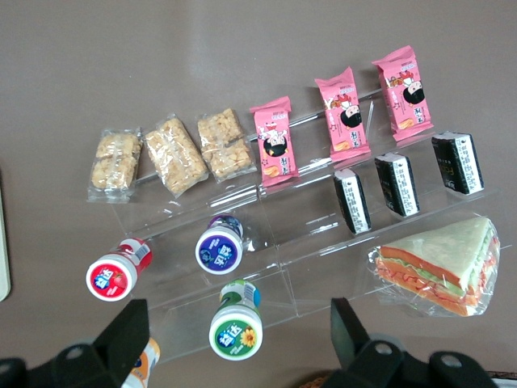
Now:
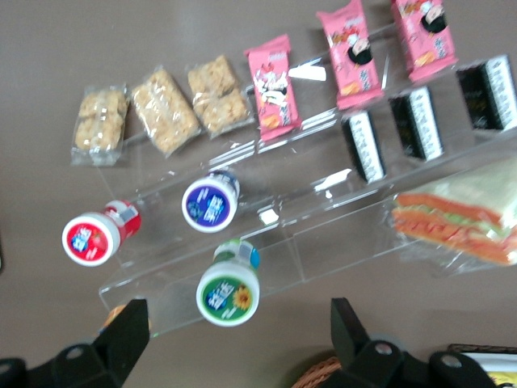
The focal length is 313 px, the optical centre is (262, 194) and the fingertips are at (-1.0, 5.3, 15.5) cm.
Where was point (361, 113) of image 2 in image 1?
[351, 176]
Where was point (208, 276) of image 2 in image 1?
[220, 318]
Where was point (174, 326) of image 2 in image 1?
[181, 353]
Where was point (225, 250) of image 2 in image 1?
[232, 291]
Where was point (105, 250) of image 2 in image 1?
[124, 288]
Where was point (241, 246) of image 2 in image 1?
[245, 287]
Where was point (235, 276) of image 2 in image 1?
[243, 319]
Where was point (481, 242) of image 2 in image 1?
[445, 296]
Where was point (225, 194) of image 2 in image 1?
[233, 243]
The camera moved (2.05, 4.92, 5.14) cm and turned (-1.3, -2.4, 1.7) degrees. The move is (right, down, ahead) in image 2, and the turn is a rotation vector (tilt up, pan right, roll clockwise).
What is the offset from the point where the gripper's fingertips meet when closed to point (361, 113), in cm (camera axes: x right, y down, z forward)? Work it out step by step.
In image 1: (351, 176)
Lens distortion: small
Without the rotation = (351, 176) rotated by (1.3, 2.4, -1.7) degrees = (365, 166)
Disparity in y = 166 - 113 = 53 px
Pixels from centre = 166 - 194 = -28 px
Depth = (focal length · move down - pixels from centre · move ahead) / disparity = (313 · 4.92 - (-28) · 5.14) / 53 = (1539.96 - (-143.92)) / 53 = 1683.88 / 53 = 31.8 cm
Right of the camera = (x - centre x) · depth / focal length = (361 - 262) · 31.8 / 313 = 10.1 cm
Down from the camera = (y - centre y) · depth / focal length = (113 - 194) · 31.8 / 313 = -8.2 cm
From the fingertips = (right, down, depth) - fingertips = (10.1, -8.2, 31.8) - (-1.0, 5.3, 15.5) = (11.1, -13.5, 16.3) cm
Between the fingers? no
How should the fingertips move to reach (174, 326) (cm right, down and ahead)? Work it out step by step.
In image 1: (181, 353)
Lens distortion: small
Without the rotation = (181, 353) rotated by (1.3, 2.4, -1.7) degrees = (200, 345)
Disparity in x = 200 - 174 = 26 px
Pixels from centre = 200 - 262 = -62 px
Depth = (focal length · move right - pixels from centre · move ahead) / disparity = (313 · 2.05 - (-62) · 5.14) / 26 = (641.65 - (-318.68)) / 26 = 960.33 / 26 = 36.9 cm
Right of the camera = (x - centre x) · depth / focal length = (174 - 262) · 36.9 / 313 = -10.4 cm
Down from the camera = (y - centre y) · depth / focal length = (326 - 194) · 36.9 / 313 = 15.6 cm
From the fingertips = (right, down, depth) - fingertips = (-10.4, 15.6, 36.9) - (-1.0, 5.3, 15.5) = (-9.4, 10.3, 21.4) cm
Between the fingers? no
